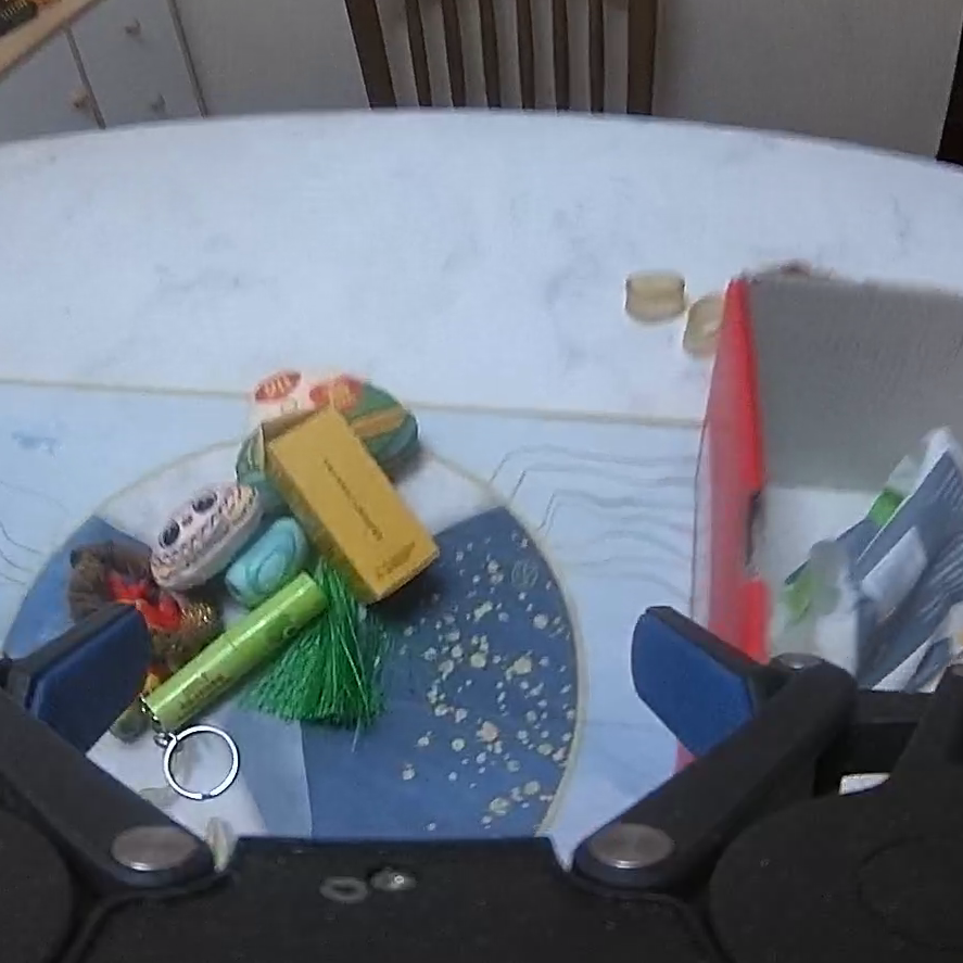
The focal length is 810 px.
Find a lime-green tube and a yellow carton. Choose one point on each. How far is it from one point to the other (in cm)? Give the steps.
Lime-green tube: pixel (239, 646), depth: about 29.8 cm
Yellow carton: pixel (353, 516), depth: about 30.0 cm
Gap in the image plane: about 6.7 cm
Depth gap = 30.0 - 29.8 = 0.2 cm
Distance = sqrt(gap in the image plane^2 + depth gap^2) = sqrt(6.7^2 + 0.2^2) = 6.7 cm
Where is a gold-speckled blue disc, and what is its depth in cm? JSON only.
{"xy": [499, 641], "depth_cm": 30.3}
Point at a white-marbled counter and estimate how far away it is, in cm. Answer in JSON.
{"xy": [304, 228], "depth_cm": 51.1}
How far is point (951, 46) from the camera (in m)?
0.967
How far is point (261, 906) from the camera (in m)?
0.048
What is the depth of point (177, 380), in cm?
43.0
